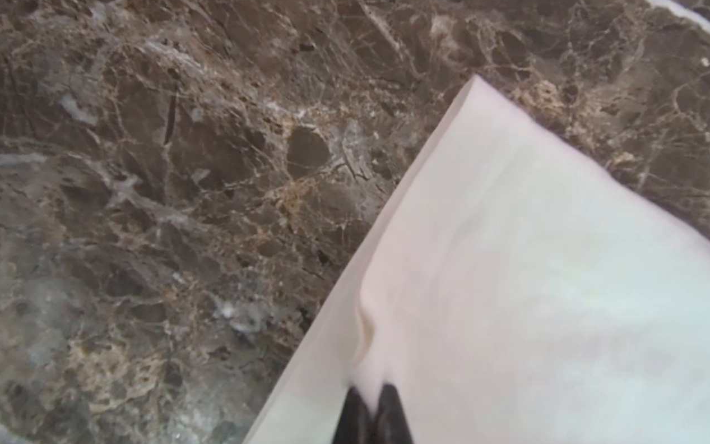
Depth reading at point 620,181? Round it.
13cm
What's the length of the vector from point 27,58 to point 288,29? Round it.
9cm
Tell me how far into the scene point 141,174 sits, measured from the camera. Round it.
13cm
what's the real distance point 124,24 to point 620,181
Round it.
19cm
